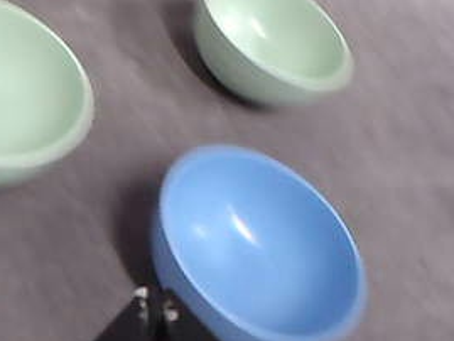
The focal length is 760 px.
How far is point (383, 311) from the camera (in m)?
0.543
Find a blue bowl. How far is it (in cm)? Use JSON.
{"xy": [250, 245], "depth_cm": 50.8}
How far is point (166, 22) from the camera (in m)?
0.651
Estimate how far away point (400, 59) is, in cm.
79.9
